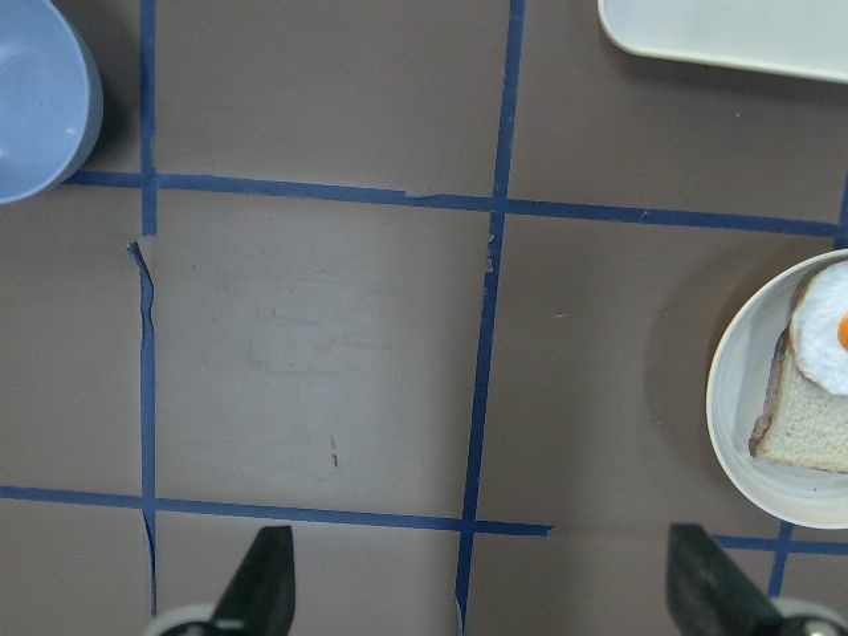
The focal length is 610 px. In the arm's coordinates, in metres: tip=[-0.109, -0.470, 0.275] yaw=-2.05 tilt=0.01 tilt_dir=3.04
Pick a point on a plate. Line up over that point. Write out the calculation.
Plate: at (732, 425)
Spot straight below the gripper: (445, 351)
Error right in the image: about 0.203 m
Error up in the image: about -0.057 m
Image right, in the arm's axes = (cos(yaw), sin(yaw)) = (cos(-2.05), sin(-2.05)) = (-0.461, -0.887)
Image up, in the arm's axes = (-sin(yaw), cos(yaw)) = (0.887, -0.461)
Move = error right * image right + error up * image up = 0.203 * (-0.461, -0.887) + (-0.057) * (0.887, -0.461) = (-0.144, -0.154) m
New position = tip + move = (-0.109, -0.470) + (-0.144, -0.154) = (-0.253, -0.624) m
Length of the move = sqrt((-0.144)^2 + (-0.154)^2) = 0.211 m
Already lined up (within 0.02 m)? 0.211 >= 0.02, so no
